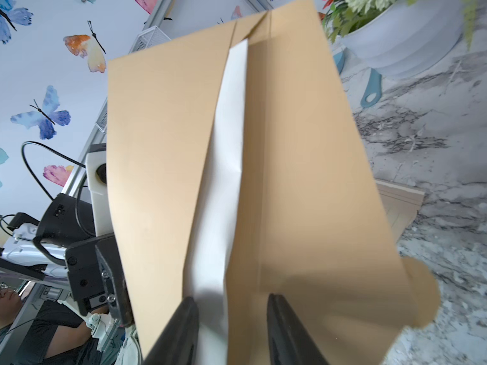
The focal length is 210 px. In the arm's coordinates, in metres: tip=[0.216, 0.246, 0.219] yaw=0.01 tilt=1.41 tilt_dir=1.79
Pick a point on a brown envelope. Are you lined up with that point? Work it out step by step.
Brown envelope: at (312, 250)
Where the gripper would land if lowered vertically: (231, 311)
Error right in the image: about 0.042 m
Error up in the image: about 0.013 m
Image right, in the arm's axes = (cos(yaw), sin(yaw)) = (cos(0.01), sin(0.01)) = (1.000, 0.010)
Image up, in the arm's axes = (-sin(yaw), cos(yaw)) = (-0.010, 1.000)
Move = error right * image right + error up * image up = 0.042 * (1.000, 0.010) + 0.013 * (-0.010, 1.000) = (0.042, 0.013) m
Goal = tip + move = (0.216, 0.246) + (0.042, 0.013) = (0.258, 0.259) m
Length of the move = sqrt(0.042^2 + 0.013^2) = 0.044 m
Lined up (within 0.02 m)? 0.044 >= 0.02, so no
